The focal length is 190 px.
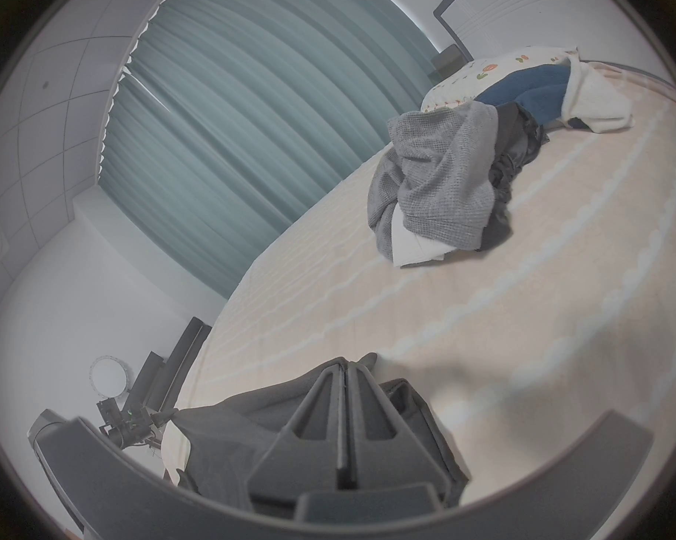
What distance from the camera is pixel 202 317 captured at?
2.115m

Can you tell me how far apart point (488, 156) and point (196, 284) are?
9.518ft

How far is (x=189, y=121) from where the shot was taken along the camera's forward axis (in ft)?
3.373

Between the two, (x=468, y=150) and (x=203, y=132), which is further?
(x=203, y=132)

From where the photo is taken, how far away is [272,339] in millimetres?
397

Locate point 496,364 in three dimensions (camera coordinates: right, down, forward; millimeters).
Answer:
(116, 70, 107)

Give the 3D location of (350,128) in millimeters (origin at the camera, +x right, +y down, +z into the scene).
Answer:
(78, -934, 1088)

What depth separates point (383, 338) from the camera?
20.2 cm

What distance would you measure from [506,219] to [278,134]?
1.453 m

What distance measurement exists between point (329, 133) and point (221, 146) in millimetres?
853

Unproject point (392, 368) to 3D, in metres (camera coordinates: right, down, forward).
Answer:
(0.053, 0.095, 0.169)

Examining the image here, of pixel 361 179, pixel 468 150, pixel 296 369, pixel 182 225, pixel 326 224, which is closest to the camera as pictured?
pixel 468 150

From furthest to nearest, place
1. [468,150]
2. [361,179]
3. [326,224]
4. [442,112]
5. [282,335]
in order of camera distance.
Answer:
[361,179]
[326,224]
[282,335]
[442,112]
[468,150]

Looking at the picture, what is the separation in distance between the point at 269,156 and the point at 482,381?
158.8cm

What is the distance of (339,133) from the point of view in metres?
1.115

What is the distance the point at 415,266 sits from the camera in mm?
235

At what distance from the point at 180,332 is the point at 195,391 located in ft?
6.134

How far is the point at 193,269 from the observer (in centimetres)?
211.7

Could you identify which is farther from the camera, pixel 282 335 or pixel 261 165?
pixel 261 165

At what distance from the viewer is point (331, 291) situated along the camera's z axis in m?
0.348

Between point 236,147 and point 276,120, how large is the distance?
1.243 ft

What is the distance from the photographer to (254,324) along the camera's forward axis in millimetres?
543

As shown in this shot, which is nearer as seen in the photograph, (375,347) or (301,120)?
(375,347)
